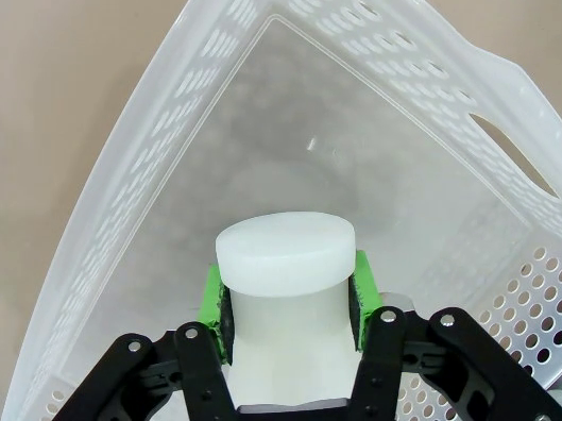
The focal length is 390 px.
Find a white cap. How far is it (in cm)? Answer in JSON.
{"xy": [289, 253], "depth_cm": 12.0}
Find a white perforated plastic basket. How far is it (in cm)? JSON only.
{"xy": [306, 85], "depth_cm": 15.4}
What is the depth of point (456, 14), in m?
0.147
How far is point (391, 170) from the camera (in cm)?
16.7
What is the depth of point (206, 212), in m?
0.170
